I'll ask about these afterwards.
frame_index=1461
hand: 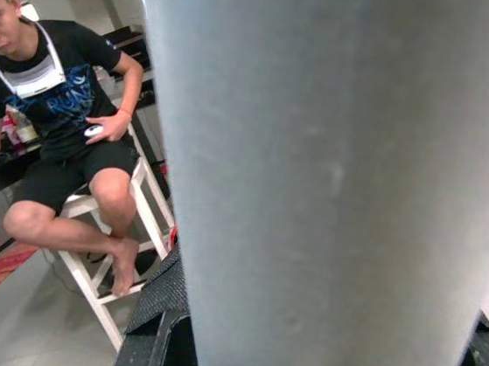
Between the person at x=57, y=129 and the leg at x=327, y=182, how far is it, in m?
1.303 m
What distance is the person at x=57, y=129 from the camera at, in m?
1.177 m
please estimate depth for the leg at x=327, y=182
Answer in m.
0.048 m
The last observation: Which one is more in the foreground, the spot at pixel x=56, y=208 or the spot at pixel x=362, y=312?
The spot at pixel x=362, y=312
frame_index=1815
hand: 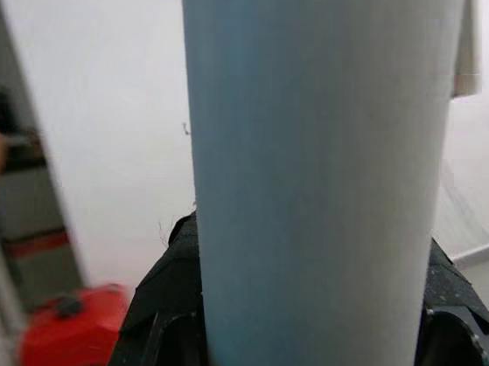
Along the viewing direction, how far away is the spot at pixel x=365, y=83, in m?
0.052 m
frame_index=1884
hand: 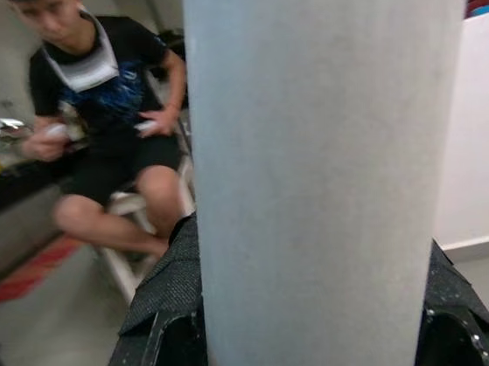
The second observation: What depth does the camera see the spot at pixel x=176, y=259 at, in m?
0.072 m
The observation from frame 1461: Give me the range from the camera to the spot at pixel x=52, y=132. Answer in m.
1.179 m
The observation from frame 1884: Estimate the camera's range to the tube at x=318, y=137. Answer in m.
0.053 m
